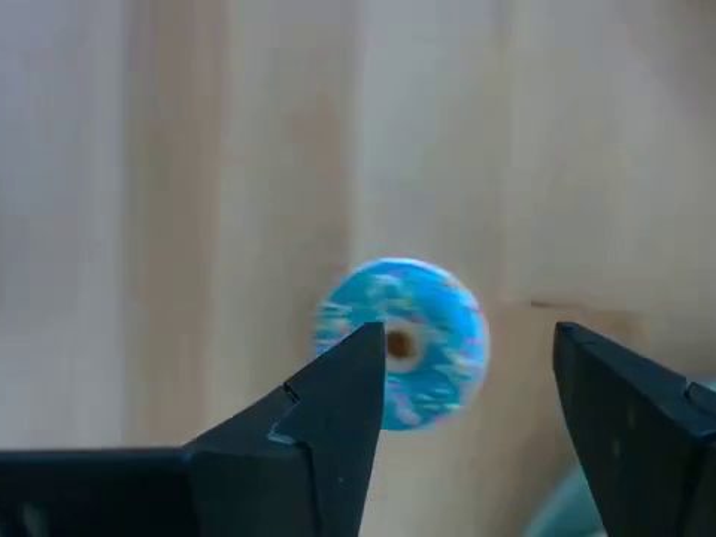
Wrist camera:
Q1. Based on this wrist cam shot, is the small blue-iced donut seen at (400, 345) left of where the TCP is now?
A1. Yes

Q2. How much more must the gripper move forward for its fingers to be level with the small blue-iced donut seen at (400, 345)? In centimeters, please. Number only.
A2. 2.1

